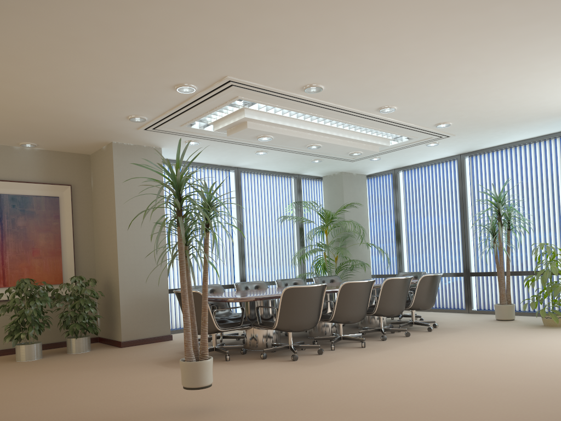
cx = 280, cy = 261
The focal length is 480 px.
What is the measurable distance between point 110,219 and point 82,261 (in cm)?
95

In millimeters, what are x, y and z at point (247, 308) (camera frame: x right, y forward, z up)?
(-428, 6347, -610)

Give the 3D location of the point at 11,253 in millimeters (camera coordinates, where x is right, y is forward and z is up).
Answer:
(-3899, 7011, 122)

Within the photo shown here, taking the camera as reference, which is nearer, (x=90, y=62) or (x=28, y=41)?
(x=28, y=41)

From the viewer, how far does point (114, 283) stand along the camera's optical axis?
7.24 meters

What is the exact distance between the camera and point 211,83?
5.09 m

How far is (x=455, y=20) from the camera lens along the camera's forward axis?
4009mm

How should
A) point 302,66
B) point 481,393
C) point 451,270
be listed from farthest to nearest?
point 451,270 > point 302,66 > point 481,393

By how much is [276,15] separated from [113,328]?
17.2 feet

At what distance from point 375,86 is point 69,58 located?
10.4 feet

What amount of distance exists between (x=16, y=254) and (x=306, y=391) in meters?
5.15

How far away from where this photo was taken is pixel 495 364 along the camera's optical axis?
15.7 ft

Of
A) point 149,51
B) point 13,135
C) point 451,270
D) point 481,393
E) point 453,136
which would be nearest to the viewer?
point 481,393

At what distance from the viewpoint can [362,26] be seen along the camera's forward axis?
4030mm

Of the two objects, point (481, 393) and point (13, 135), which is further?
point (13, 135)

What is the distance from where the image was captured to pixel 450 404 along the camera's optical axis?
3564 mm

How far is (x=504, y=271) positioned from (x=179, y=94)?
645 cm

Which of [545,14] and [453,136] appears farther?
[453,136]

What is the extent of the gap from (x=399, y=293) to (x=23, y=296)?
5078mm

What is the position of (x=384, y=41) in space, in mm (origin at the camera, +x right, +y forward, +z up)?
(931, 4334, 1972)

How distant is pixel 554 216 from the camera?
8.14 m

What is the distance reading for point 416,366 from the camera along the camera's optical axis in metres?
4.88

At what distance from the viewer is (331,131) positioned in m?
6.97
